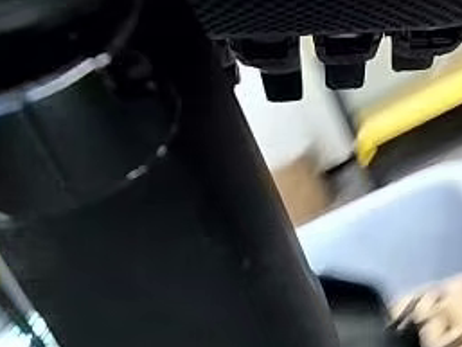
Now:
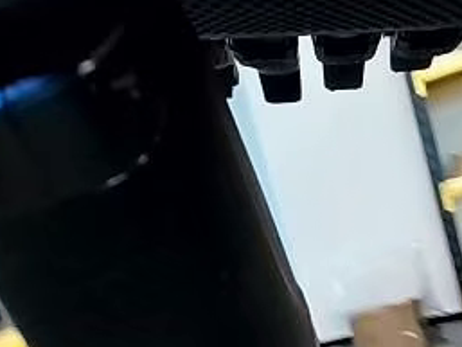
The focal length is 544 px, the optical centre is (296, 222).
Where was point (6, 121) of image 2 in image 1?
on the gripper
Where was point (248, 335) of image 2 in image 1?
on the gripper
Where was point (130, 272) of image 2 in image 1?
on the gripper
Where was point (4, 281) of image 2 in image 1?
on the gripper
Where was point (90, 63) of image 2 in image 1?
on the gripper
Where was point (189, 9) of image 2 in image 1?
on the gripper
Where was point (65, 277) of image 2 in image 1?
on the gripper
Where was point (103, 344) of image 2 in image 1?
on the gripper
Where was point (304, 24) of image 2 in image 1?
on the gripper
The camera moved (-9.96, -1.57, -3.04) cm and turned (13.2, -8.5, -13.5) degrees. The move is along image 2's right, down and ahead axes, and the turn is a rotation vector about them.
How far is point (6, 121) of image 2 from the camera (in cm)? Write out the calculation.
Same point in image 1: it moves with the camera, so can't triangulate
Depth by eye ≈ 5.2 cm
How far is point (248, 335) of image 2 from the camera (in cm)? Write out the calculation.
Same point in image 1: it moves with the camera, so can't triangulate
Depth by eye ≈ 7.0 cm
